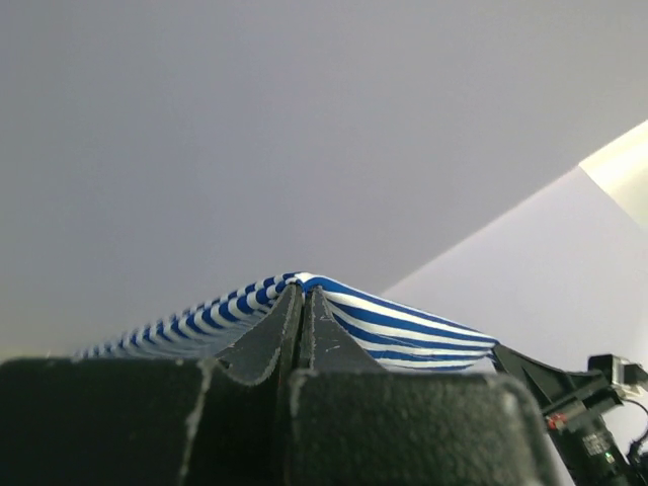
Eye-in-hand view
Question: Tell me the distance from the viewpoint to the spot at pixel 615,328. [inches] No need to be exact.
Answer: 28 inches.

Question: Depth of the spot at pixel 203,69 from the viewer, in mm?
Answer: 351 millimeters from the camera.

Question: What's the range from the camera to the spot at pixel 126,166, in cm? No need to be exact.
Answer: Roughly 40 centimeters.

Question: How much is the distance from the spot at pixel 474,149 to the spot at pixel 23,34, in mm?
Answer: Around 562 millimeters, point to point.

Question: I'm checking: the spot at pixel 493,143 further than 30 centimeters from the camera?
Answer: Yes

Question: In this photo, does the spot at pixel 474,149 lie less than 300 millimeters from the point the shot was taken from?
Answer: No

